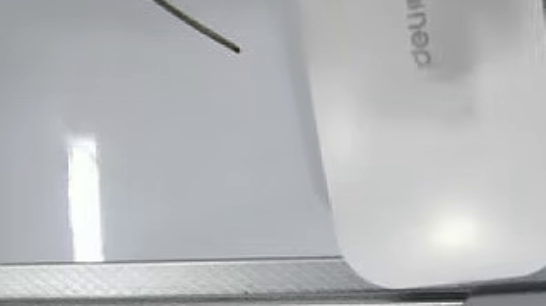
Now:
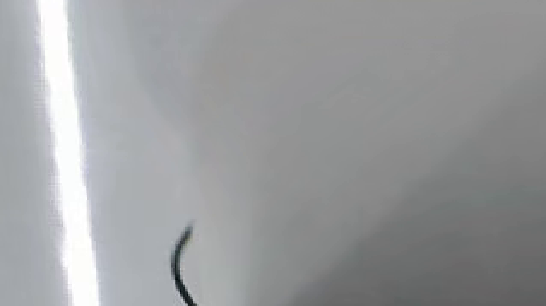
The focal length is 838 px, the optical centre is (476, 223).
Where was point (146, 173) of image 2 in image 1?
out of view
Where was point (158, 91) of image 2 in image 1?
out of view
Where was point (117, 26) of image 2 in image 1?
out of view
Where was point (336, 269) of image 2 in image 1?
out of view
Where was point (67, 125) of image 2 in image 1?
out of view
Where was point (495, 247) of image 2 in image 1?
out of view
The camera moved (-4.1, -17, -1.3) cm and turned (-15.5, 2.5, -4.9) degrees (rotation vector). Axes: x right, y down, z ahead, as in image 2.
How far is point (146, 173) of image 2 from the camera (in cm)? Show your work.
Match in image 1: out of view, so can't triangulate
Depth ≈ 20.7 cm
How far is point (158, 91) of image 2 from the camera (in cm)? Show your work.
Match in image 1: out of view, so can't triangulate
Depth ≈ 19.7 cm
